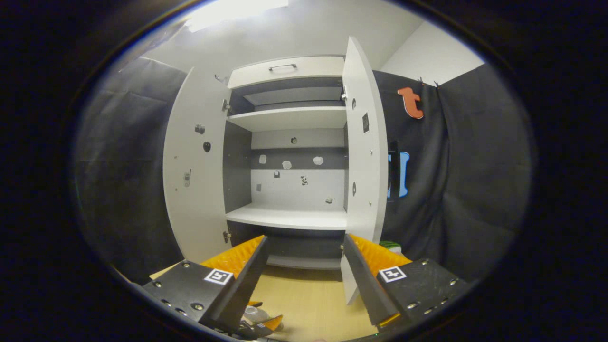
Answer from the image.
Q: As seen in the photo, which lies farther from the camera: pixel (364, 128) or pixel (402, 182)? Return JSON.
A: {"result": "pixel (402, 182)"}
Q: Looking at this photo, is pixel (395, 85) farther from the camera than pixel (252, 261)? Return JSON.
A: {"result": true}
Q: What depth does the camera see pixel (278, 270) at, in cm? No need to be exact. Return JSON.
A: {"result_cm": 70}
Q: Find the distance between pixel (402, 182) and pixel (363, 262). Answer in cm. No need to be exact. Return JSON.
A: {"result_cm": 91}
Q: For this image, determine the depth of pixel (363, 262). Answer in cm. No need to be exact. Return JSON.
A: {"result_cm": 9}
